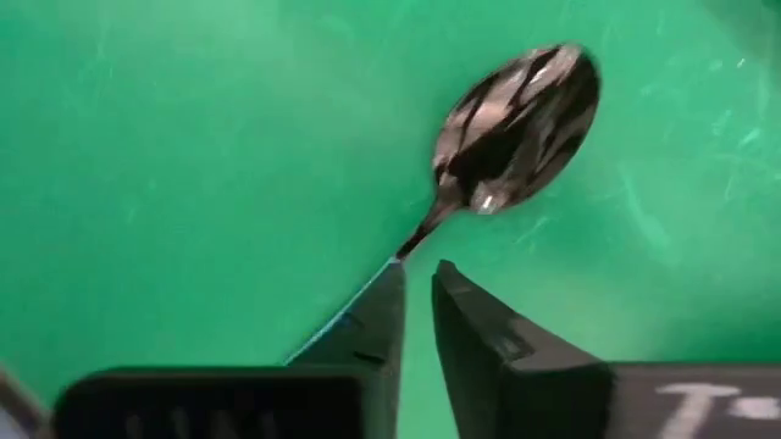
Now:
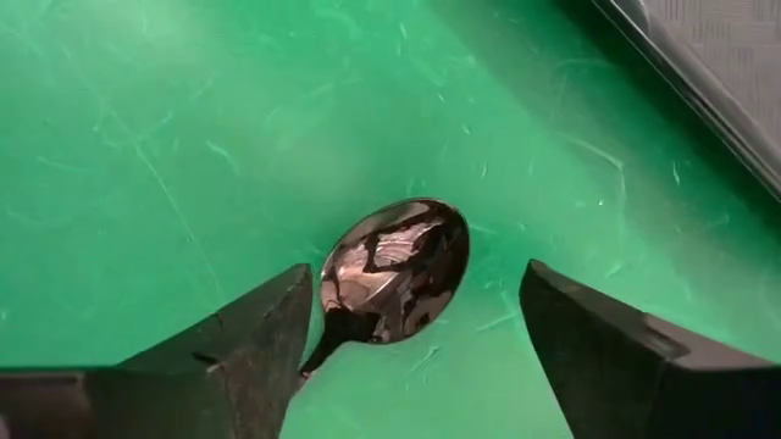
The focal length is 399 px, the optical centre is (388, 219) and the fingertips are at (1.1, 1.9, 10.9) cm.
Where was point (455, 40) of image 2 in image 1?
out of view
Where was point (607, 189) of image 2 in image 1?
[752, 47]
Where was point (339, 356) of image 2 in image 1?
[446, 228]
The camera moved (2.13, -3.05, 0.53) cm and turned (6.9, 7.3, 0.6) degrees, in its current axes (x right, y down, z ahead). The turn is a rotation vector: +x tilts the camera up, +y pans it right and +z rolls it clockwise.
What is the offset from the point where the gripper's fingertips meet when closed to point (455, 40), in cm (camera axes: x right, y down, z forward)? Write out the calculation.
Match in image 1: out of view, so can't triangulate
Depth by eye ≈ 14.3 cm
Right of the camera = (x - centre x) * depth / focal length = (455 - 388) * 14.3 / 399 = 2.4 cm
Down from the camera = (y - centre y) * depth / focal length = (40 - 219) * 14.3 / 399 = -6.4 cm
Offset = (right, down, depth) - fingertips = (2.4, -6.4, 14.3) - (1.1, 1.9, 10.9) = (1.3, -8.3, 3.4) cm
Between the fingers? no
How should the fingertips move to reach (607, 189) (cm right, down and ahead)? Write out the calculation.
Match in image 1: (752, 47)
Lens distortion: small
Without the rotation = (752, 47) rotated by (-6.9, -7.3, -0.6) degrees = (655, 112)
Disparity in y = 112 - 189 = -77 px
Pixels from centre = 112 - 219 = -107 px
Depth = (focal length * move down - pixels from centre * move ahead) / disparity = (399 * (-3.05) - (-107) * 0.53) / (-77) = (-1216.95 - (-56.71)) / (-77) = -1160.24 / (-77) = 15.1 cm
Right of the camera = (x - centre x) * depth / focal length = (607 - 388) * 15.1 / 399 = 8.3 cm
Down from the camera = (y - centre y) * depth / focal length = (189 - 219) * 15.1 / 399 = -1.1 cm
Offset = (right, down, depth) - fingertips = (8.3, -1.1, 15.1) - (1.1, 1.9, 10.9) = (7.2, -3.0, 4.2) cm
Between the fingers? no
